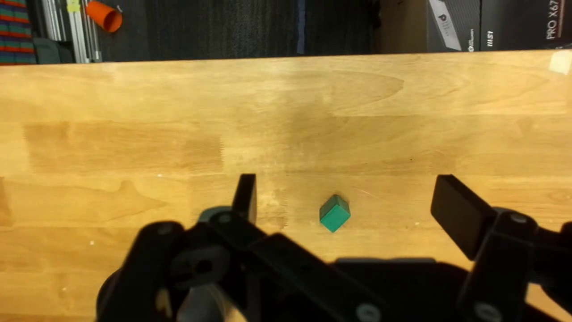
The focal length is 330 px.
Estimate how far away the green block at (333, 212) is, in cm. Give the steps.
Physical size ≈ 3.6 cm
Edges: (324, 203), (344, 223)
Size in pixels = √((344 − 324)² + (223 − 203)²) = 28 px
Distance from the camera = focal length × physical size ÷ size in pixels = 330 × 3.6 ÷ 28 = 42.4 cm
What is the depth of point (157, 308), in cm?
7.6
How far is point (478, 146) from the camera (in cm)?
40.3
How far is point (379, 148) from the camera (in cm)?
41.5
